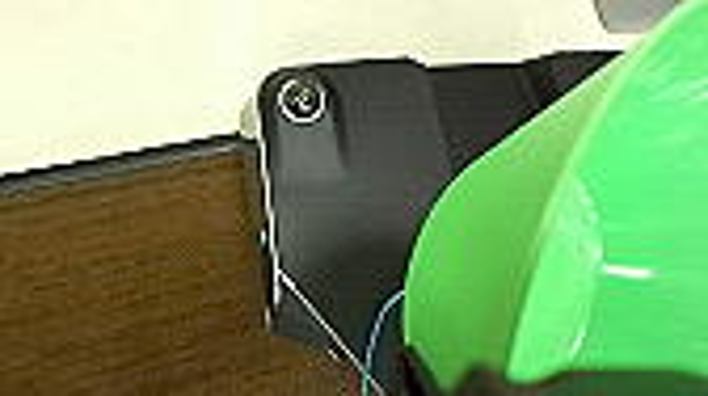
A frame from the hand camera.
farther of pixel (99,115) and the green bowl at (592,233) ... Pixel (99,115).
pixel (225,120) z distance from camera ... 71.7 centimeters.
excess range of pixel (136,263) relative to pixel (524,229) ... 54.5 centimeters.
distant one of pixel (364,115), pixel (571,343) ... Pixel (364,115).
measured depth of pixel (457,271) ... 12.5 centimeters.
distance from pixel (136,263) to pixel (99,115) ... 26.2 centimeters.
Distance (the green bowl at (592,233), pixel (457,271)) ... 9.8 centimeters.
